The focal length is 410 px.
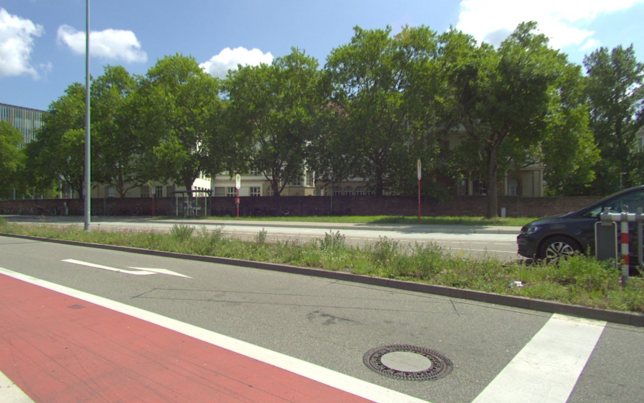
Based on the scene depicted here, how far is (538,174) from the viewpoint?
2205 inches

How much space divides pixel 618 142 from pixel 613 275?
63.4 meters

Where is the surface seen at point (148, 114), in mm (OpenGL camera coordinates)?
(-18125, 8789, -41103)

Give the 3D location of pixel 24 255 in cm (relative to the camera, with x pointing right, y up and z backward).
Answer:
(-851, -150, -1105)

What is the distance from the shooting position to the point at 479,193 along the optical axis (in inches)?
2076

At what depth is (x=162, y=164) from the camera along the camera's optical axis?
39448 millimetres

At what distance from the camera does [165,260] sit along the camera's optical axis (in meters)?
9.71

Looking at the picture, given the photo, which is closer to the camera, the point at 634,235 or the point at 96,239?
the point at 634,235

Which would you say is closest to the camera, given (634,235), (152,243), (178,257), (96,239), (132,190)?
(634,235)

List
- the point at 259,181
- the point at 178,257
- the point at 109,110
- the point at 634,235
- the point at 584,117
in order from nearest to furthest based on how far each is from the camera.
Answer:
1. the point at 634,235
2. the point at 178,257
3. the point at 584,117
4. the point at 109,110
5. the point at 259,181

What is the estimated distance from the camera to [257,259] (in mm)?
8589

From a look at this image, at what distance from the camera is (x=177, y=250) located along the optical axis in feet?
33.8

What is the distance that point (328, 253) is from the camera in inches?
330

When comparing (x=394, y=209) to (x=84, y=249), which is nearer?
(x=84, y=249)

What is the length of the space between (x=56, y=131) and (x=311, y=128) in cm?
3758

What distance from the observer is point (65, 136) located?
4169cm

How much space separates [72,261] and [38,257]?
1.98 metres

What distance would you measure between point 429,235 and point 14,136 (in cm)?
7602

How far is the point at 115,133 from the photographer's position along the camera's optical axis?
138ft

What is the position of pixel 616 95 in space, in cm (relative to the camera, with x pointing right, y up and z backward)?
(3734, 1314, -5455)

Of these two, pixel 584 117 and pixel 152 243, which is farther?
pixel 584 117

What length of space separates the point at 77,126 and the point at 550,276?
166 ft

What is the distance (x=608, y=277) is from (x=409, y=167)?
33.4 metres
